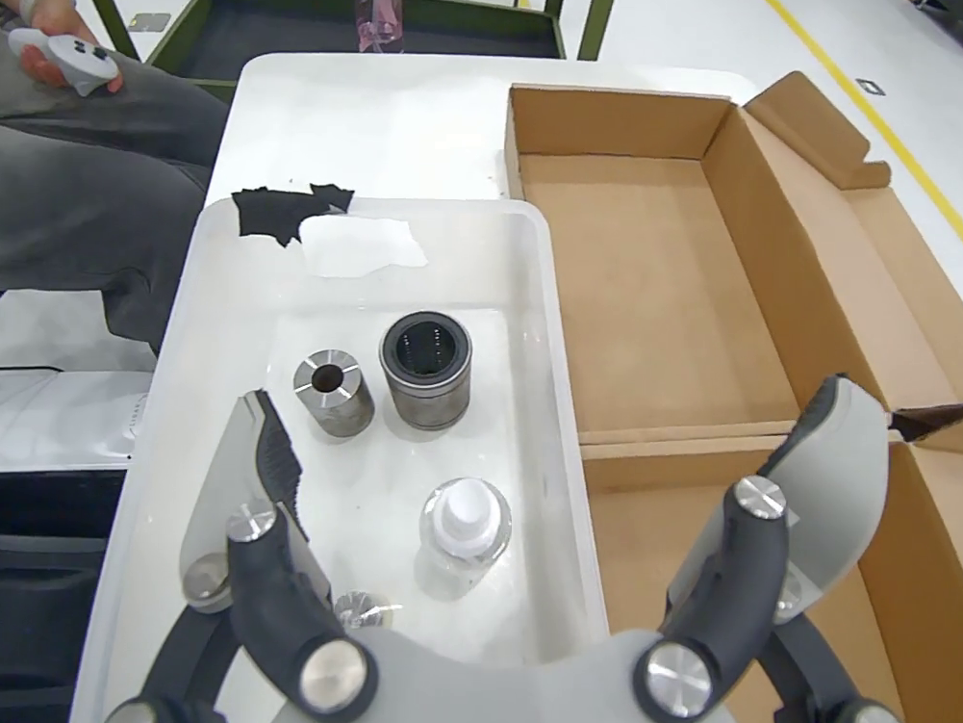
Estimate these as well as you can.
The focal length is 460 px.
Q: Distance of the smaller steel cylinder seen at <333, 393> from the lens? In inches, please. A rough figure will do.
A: The depth is 10 in.
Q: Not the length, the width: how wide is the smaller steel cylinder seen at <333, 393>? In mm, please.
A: I'd say 37 mm.
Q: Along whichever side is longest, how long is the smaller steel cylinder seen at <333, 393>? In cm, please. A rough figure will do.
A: Around 6 cm, longest side.
